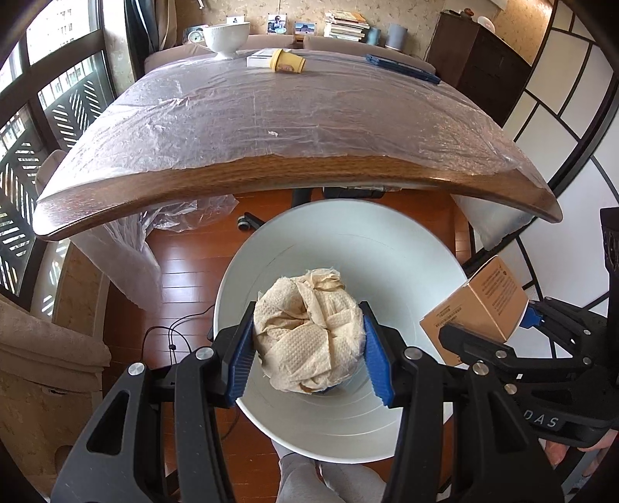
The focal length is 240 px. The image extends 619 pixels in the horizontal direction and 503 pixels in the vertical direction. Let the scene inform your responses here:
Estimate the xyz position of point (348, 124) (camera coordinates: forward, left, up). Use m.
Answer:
(0.184, -0.036, 0.112)

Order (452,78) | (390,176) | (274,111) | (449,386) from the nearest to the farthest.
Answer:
(449,386) < (390,176) < (274,111) < (452,78)

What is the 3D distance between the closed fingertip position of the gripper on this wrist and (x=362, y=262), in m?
0.210

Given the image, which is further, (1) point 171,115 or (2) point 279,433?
(1) point 171,115

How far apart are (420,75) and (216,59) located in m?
0.396

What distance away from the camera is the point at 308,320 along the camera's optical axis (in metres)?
0.101

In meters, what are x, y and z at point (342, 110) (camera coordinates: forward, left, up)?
(0.199, -0.034, 0.138)

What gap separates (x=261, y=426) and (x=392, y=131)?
272 millimetres

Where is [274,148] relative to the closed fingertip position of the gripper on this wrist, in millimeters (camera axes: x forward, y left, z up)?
(24, 23, 108)

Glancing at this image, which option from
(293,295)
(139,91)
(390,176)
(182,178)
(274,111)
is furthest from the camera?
(139,91)

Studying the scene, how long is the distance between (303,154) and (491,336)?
0.169 m

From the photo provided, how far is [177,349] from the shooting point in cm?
79.6

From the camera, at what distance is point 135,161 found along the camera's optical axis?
140 mm

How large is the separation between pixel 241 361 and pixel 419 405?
2.47 inches

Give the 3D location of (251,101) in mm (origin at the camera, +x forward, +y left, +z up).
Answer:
(194, 55, 149)

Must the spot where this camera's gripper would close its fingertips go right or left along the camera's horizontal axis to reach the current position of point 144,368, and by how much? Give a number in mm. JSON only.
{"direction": "left", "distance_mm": 56}

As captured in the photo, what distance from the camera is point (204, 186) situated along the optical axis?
5.26 inches

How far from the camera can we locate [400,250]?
28.6 centimetres

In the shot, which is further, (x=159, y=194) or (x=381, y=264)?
(x=381, y=264)

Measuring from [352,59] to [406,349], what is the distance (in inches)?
19.86

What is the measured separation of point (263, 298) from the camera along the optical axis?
10.8cm

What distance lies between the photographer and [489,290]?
0.114 m

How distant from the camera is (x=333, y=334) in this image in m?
0.097

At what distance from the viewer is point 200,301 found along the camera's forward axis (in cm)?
90.2

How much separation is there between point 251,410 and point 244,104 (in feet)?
0.879

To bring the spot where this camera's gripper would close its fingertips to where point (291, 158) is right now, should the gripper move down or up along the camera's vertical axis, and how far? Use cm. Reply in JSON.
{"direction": "up", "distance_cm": 9.9}

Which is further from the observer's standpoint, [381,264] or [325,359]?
[381,264]
